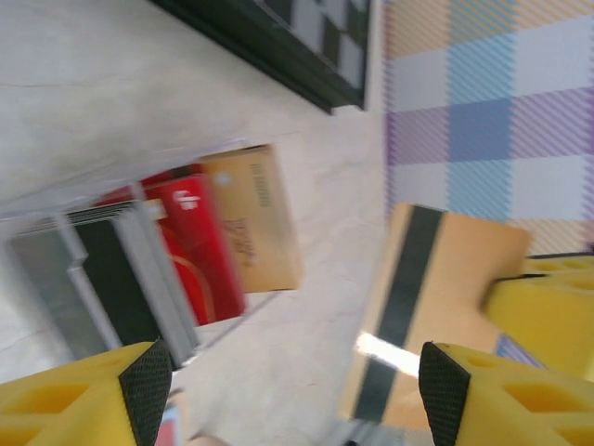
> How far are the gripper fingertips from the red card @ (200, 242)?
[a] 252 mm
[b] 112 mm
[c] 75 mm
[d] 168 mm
b
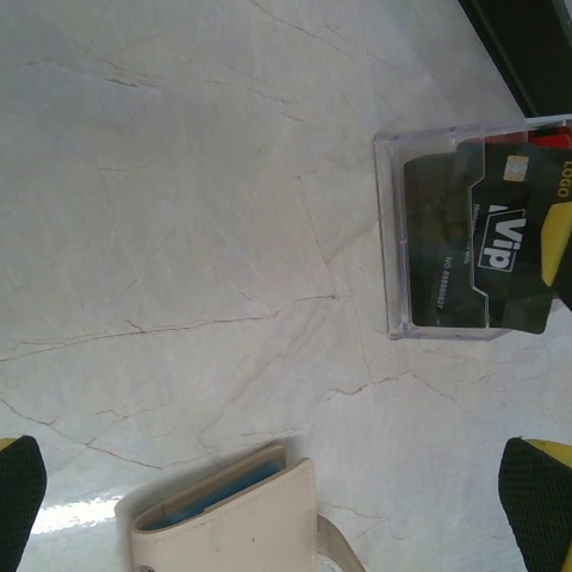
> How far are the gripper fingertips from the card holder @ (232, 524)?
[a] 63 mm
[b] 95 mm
b
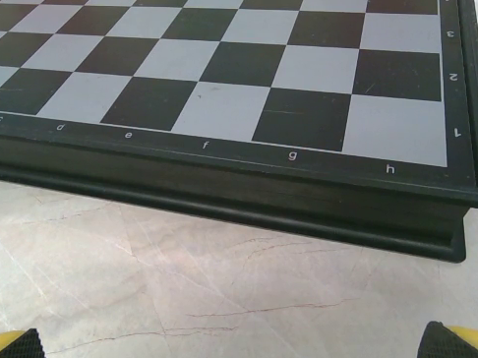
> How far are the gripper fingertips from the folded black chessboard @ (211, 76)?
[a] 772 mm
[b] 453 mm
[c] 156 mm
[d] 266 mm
c
